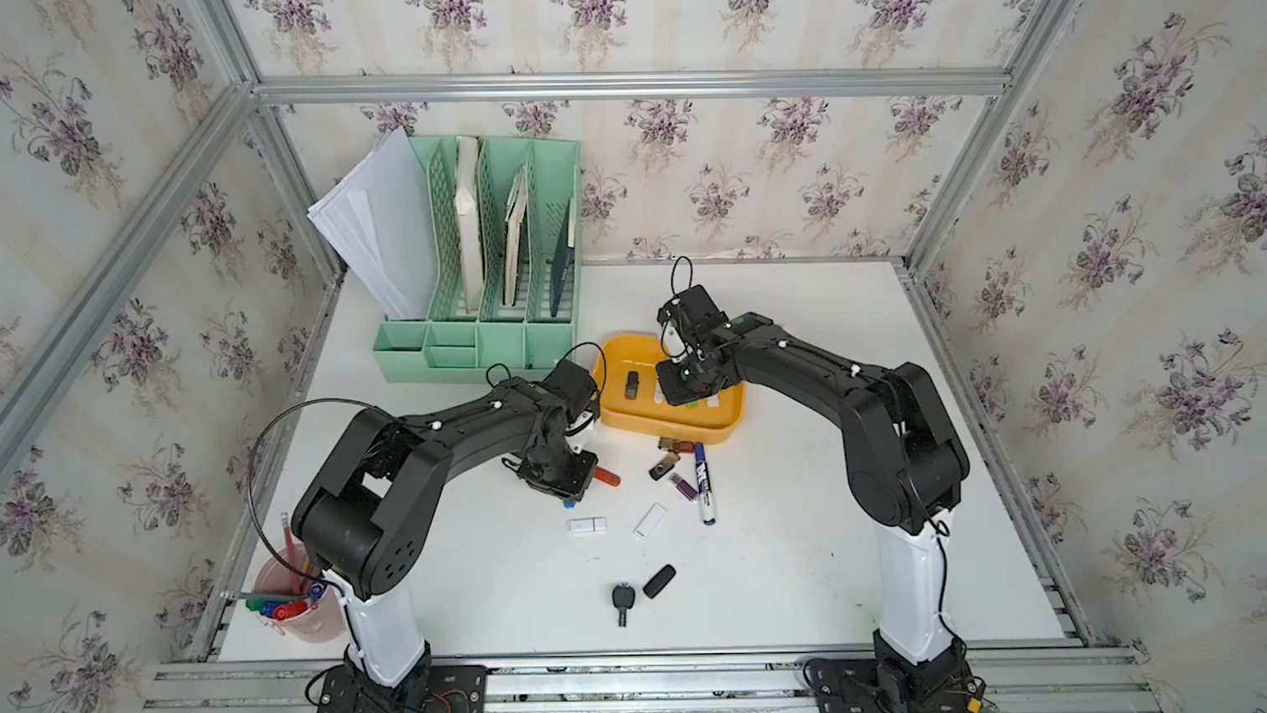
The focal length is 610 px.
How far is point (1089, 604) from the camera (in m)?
0.866
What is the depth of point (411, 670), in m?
0.641
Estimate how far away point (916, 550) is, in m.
0.574
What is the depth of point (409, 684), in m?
0.648
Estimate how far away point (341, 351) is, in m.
1.098
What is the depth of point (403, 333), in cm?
104.5
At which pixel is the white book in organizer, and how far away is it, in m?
(472, 267), 1.044 m
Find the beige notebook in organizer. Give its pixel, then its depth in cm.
(516, 201), 102.7 cm
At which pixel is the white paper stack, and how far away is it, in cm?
(377, 215), 96.5 cm
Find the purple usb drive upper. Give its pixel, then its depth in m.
(681, 485), 0.927 m
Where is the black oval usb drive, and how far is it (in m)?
(660, 579), 0.835 m
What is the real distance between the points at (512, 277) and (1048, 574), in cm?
94.7
